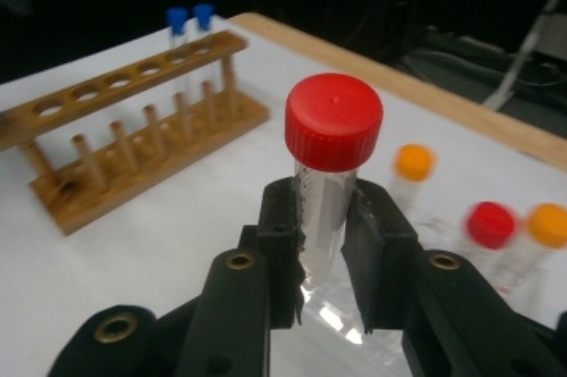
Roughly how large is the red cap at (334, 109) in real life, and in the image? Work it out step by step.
Physical size ≈ 1.7 cm
Opposite edges: (324, 170), (340, 75)
Size in the image = √((340 − 324)² + (170 − 75)²) = 96 px
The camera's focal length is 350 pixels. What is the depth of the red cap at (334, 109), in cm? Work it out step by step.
Depth = focal length × physical size / size in the image = 350 × 1.7 / 96 = 6.2 cm
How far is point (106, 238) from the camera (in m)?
0.289
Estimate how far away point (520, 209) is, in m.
0.327
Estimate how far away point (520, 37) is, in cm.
182.6
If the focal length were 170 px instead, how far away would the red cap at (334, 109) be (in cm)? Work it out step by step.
Depth = focal length × physical size / size in the image = 170 × 1.7 / 96 = 3.0 cm
